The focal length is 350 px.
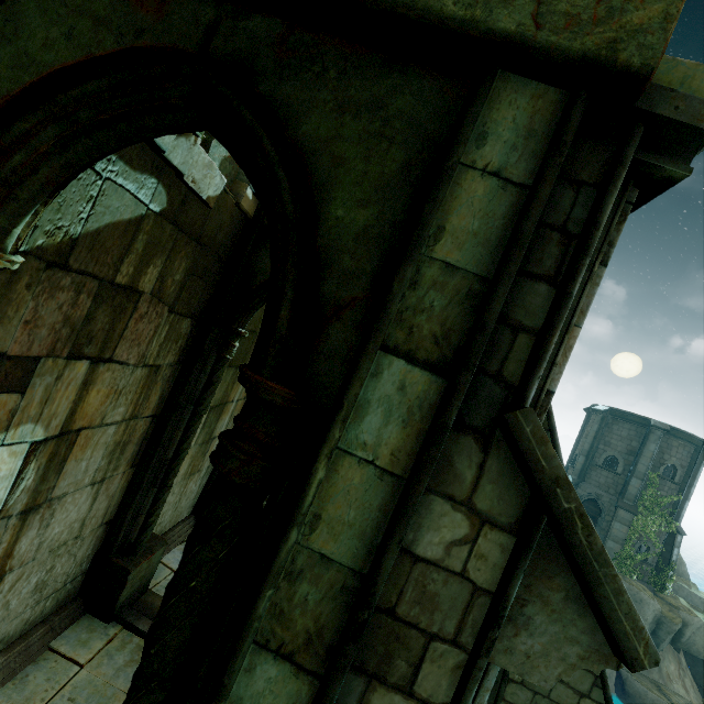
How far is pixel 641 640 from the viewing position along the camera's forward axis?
4.81ft

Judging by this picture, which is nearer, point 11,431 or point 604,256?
point 604,256

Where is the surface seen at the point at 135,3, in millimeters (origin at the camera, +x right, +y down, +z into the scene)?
(-1178, -1898, 1919)

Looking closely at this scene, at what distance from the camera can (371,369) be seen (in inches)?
64.4

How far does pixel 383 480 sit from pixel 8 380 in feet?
12.1

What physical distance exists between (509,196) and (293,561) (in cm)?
196

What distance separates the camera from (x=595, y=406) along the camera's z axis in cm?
2561

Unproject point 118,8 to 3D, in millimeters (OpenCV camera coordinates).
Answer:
(-1279, -1881, 1926)

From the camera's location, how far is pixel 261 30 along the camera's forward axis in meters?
1.85

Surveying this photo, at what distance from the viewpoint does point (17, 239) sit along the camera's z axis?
2254mm

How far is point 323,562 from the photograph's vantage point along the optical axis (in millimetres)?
1599

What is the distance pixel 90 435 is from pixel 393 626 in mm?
4585

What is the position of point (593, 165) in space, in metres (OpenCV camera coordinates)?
(1.14, -0.88, 1.67)

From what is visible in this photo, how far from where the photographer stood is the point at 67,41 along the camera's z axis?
1.94 metres

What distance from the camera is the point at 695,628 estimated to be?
1989 cm

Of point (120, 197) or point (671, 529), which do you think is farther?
point (671, 529)

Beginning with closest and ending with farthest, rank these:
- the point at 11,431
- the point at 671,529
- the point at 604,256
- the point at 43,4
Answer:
the point at 604,256
the point at 43,4
the point at 11,431
the point at 671,529

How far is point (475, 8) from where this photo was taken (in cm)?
159

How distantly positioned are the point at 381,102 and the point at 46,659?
25.1 ft

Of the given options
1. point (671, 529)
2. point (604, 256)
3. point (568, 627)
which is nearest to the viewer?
point (568, 627)

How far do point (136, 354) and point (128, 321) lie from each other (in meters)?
0.59

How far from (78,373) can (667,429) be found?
29.4 m

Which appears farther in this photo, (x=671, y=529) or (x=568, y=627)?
(x=671, y=529)
